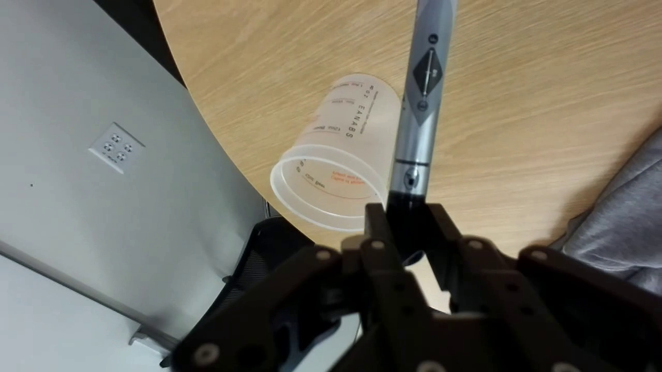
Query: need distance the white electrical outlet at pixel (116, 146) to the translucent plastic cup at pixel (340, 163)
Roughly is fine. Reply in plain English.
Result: The distance separating the white electrical outlet at pixel (116, 146) and the translucent plastic cup at pixel (340, 163) is roughly 119 centimeters.
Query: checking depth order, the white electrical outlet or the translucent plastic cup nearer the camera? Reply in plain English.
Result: In the comparison between the white electrical outlet and the translucent plastic cup, the closer to the camera is the translucent plastic cup.
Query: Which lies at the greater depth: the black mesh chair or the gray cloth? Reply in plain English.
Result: Of the pair the black mesh chair and the gray cloth, the one farther out is the black mesh chair.
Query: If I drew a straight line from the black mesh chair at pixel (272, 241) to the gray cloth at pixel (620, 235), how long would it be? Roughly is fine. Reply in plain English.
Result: The vector from the black mesh chair at pixel (272, 241) to the gray cloth at pixel (620, 235) has a length of 114 centimeters.
